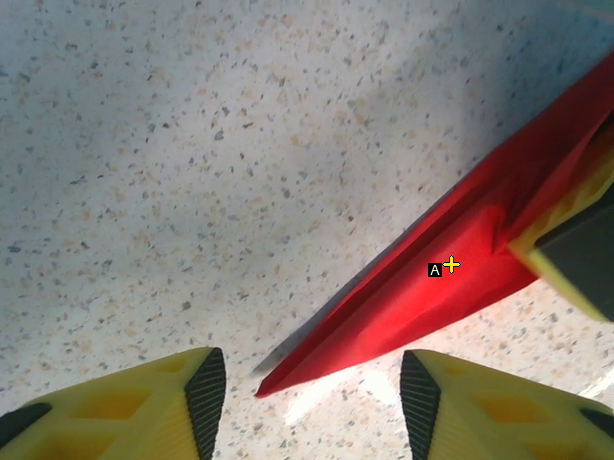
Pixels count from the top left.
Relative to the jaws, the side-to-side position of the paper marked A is 5.4 cm right.
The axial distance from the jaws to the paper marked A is 5.6 cm.
